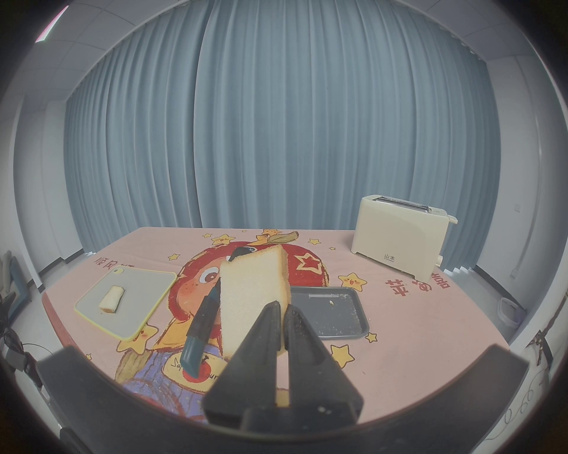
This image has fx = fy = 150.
> Which of these is closer to the viewer: pixel (322, 106) or the plate seen at (331, 311)?
the plate seen at (331, 311)
> Quick one: depth of the toaster seen at (401, 233)? Use cm. A rough figure will do. Spell it out.
thirty centimetres
> I want to know how far pixel (365, 185) is from the camera. Use cm. A rough figure will do. Spell it out.
ninety-eight centimetres
> In three-dimensional space, how far apart are pixel (167, 243) and the toaster seen at (401, 233)? Use cm. A rough figure will do. Spell it out.
seventy centimetres
> Pixel (185, 99) and pixel (167, 243): which one is nearer to the camera?
pixel (167, 243)
